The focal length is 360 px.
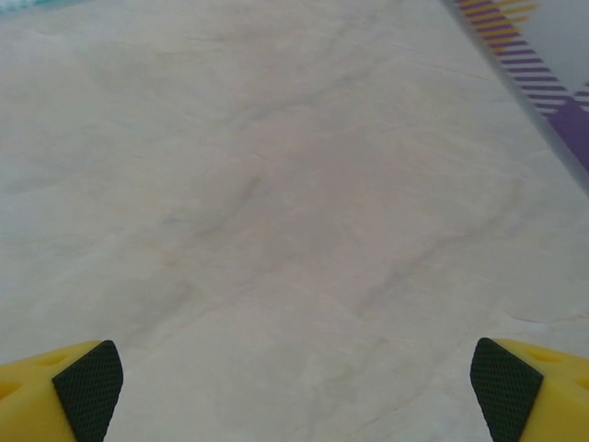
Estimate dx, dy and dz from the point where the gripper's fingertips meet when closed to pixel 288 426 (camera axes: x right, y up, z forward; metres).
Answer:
(-0.002, -0.092, 0.130)

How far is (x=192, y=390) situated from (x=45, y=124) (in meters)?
0.246

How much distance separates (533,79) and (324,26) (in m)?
0.208

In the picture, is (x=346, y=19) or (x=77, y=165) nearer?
(x=77, y=165)

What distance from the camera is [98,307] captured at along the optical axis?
24.7 centimetres

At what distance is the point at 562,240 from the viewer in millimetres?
271

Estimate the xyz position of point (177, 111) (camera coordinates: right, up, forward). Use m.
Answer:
(-0.096, 0.094, 0.307)

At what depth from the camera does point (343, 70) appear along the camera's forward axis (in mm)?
328

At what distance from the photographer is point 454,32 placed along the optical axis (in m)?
0.348

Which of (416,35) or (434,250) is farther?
(416,35)

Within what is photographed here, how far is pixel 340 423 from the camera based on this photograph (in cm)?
22.5

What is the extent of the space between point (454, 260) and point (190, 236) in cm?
19.5

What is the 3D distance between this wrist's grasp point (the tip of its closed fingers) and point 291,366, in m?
0.155

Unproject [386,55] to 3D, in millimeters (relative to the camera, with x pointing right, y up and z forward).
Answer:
(90, 155, 335)

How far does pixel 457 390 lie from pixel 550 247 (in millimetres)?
131

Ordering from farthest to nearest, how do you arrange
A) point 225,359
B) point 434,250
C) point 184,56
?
point 184,56 → point 434,250 → point 225,359

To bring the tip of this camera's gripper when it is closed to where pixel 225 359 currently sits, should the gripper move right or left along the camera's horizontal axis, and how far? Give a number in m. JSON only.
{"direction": "left", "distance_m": 0.044}

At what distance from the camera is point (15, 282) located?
0.252m

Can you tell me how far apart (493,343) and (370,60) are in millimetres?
307

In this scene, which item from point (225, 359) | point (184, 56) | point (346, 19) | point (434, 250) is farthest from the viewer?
point (346, 19)

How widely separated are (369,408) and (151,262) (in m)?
0.177

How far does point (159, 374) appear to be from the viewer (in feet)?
0.763

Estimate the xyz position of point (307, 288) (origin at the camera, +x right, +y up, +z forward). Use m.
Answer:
(0.012, -0.047, 0.255)

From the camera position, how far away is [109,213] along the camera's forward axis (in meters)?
0.272

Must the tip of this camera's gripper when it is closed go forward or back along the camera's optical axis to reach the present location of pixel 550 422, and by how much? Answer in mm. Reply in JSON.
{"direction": "back", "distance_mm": 26}

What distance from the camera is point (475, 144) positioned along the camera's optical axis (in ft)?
0.990

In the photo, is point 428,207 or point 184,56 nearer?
point 428,207
